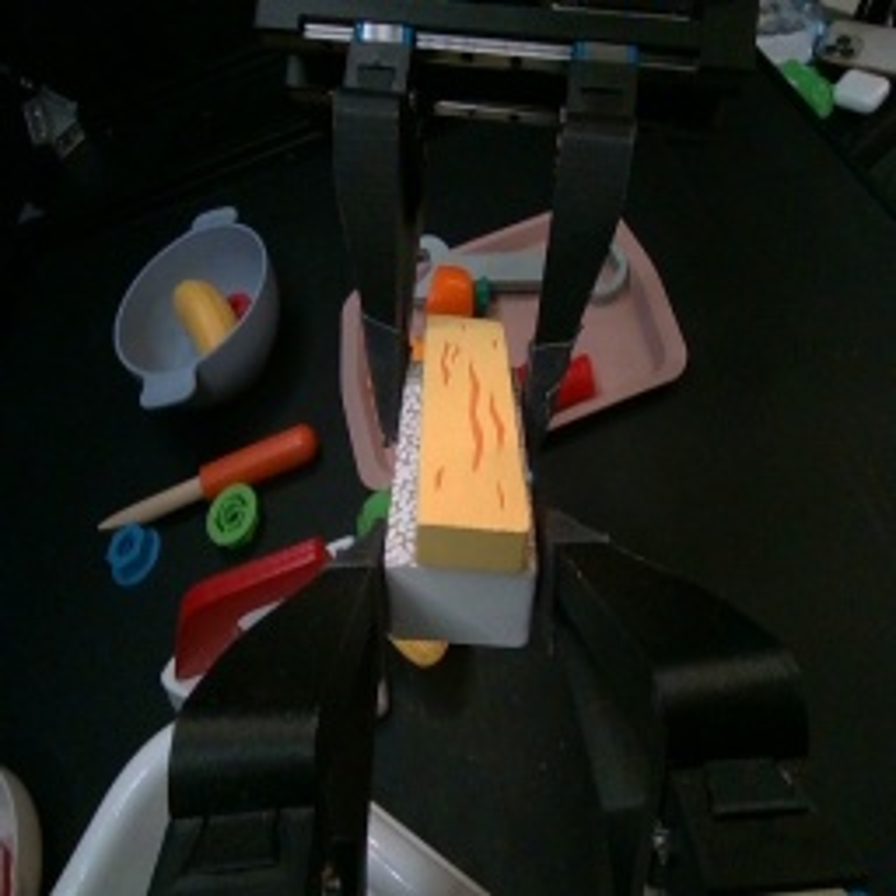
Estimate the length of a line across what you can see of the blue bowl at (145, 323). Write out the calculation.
Actual span ~ 12.9 cm
Opposite edges: (146, 266), (255, 375)
Span in pixels = sqrt((255 - 146)**2 + (375 - 266)**2) = 154 px
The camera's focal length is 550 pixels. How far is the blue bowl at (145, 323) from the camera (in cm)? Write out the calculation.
Distance = focal length * actual span / span in pixels = 550 * 12.9 / 154 = 46.1 cm
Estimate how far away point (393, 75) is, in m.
0.15
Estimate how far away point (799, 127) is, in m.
0.46
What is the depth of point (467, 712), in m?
0.30
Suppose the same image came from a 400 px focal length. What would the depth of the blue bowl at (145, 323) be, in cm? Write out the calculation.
Distance = focal length * actual span / span in pixels = 400 * 12.9 / 154 = 33.5 cm
